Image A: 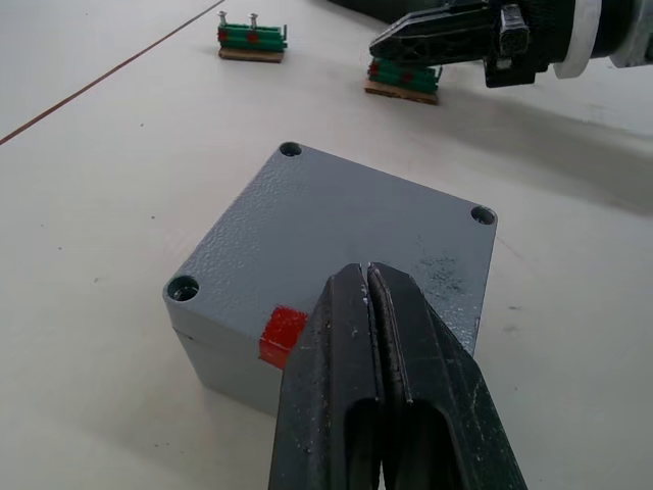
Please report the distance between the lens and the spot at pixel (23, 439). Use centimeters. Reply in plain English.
Along the camera's viewing axis, the spot at pixel (23, 439) is 12.0 centimetres out.
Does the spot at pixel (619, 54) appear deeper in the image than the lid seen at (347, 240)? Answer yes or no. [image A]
Yes
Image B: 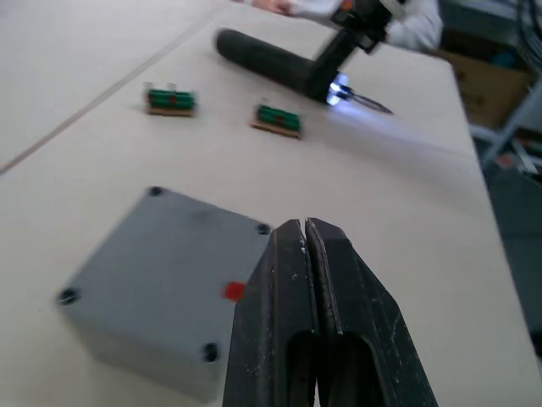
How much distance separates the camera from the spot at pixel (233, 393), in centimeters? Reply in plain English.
In this image, the depth of the spot at pixel (233, 393) is roughly 5.3 centimetres.
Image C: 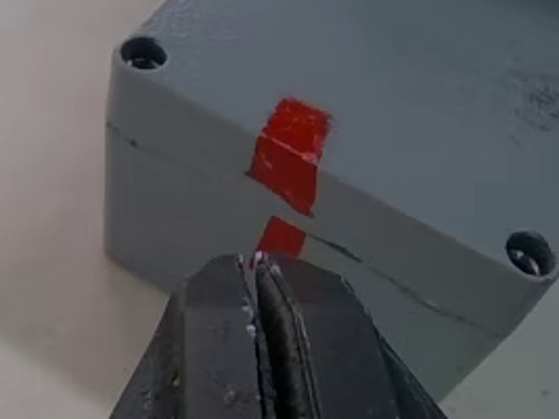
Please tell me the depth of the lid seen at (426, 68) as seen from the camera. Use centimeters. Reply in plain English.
Along the camera's viewing axis, the lid seen at (426, 68) is 14.3 centimetres out.
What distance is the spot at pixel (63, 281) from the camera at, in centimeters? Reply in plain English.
The depth of the spot at pixel (63, 281) is 16.4 centimetres.
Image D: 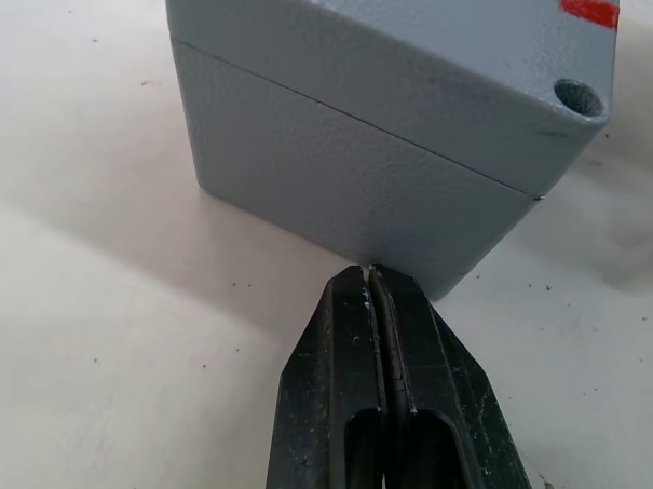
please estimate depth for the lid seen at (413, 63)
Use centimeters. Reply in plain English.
Relative to the camera, the lid seen at (413, 63) sits at a depth of 5.7 centimetres.
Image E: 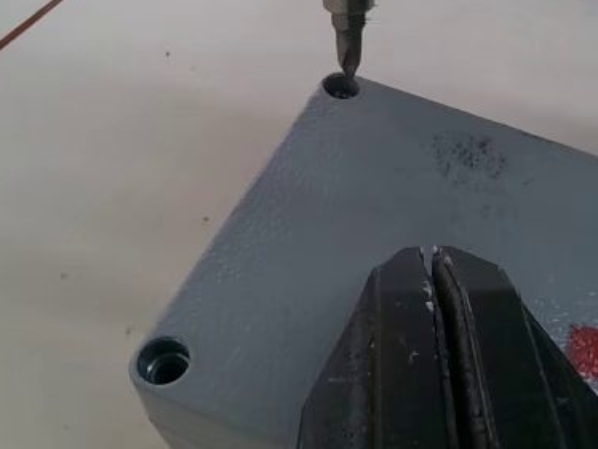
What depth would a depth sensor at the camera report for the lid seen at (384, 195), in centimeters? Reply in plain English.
Looking through the camera, the lid seen at (384, 195) is about 11.4 centimetres away.
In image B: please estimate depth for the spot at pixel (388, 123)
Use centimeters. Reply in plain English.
Judging by eye, the spot at pixel (388, 123) is 39.2 centimetres from the camera.
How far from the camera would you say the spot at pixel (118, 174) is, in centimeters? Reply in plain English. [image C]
Along the camera's viewing axis, the spot at pixel (118, 174) is 14.8 centimetres out.
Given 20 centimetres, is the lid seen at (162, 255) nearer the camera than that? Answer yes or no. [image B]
Yes
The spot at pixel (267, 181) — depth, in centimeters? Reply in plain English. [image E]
Measured from the camera, the spot at pixel (267, 181) is 11.6 centimetres away.
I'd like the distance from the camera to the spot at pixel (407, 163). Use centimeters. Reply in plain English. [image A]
The camera is separated from the spot at pixel (407, 163) by 22.7 centimetres.
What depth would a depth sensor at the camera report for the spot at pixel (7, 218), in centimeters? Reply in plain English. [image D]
The spot at pixel (7, 218) is at a depth of 9.4 centimetres.
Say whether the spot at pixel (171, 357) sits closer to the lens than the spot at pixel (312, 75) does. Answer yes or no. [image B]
Yes
